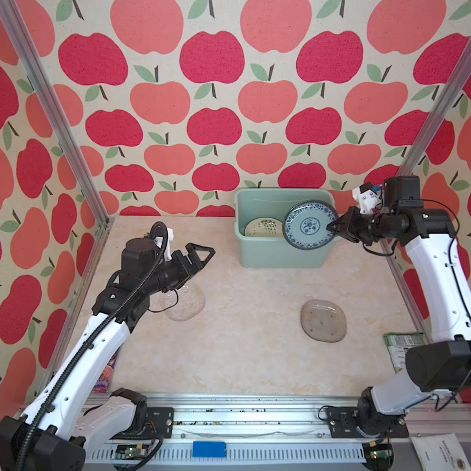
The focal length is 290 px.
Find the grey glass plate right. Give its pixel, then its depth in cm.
(322, 320), 94.1 cm
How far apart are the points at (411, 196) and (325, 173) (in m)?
0.581
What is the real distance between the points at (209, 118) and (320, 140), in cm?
39.6
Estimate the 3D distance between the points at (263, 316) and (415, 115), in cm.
82.1
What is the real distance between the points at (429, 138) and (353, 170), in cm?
24.6
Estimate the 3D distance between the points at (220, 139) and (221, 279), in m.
0.499
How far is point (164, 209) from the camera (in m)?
1.239
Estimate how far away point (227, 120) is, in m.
0.961
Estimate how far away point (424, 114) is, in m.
0.919
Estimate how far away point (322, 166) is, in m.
1.088
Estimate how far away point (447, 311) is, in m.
0.444
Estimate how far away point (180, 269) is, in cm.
63.9
